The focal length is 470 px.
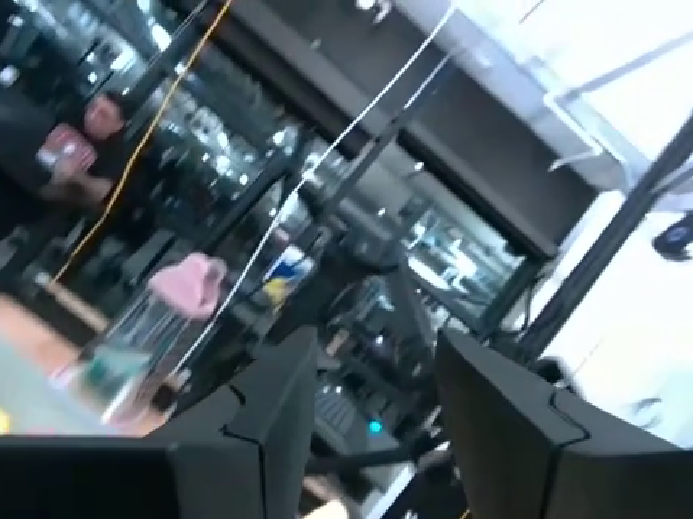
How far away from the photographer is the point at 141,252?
3.561 m

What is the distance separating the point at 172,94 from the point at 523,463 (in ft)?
12.749

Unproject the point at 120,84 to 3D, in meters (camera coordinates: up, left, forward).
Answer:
(1.255, 1.620, 3.299)

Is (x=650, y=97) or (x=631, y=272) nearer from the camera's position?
(x=650, y=97)

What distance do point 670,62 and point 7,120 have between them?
344.7cm

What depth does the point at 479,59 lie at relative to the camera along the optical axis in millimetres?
3562

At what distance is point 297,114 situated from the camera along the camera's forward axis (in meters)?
3.616

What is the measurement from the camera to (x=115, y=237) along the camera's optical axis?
3.533m

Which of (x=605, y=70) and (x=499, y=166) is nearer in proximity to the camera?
(x=605, y=70)

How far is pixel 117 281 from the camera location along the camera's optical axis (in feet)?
11.483

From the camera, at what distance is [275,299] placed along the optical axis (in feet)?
5.177

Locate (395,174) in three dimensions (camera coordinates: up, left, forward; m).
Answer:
(0.676, -0.385, 3.745)

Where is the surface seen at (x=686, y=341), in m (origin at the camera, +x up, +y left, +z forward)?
(-0.561, -2.305, 3.220)

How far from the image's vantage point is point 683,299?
3307mm

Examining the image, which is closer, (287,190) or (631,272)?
(287,190)

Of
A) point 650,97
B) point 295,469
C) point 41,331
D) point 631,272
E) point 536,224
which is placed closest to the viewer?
point 295,469

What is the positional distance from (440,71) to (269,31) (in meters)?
1.327

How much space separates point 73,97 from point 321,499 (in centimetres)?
347.2

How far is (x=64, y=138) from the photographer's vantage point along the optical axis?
2.412 m

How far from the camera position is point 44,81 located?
3.227 metres

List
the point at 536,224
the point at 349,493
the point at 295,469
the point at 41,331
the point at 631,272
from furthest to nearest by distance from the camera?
the point at 536,224 → the point at 631,272 → the point at 349,493 → the point at 41,331 → the point at 295,469

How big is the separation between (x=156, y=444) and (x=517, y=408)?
0.053m

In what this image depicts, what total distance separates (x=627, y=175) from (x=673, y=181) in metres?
3.085
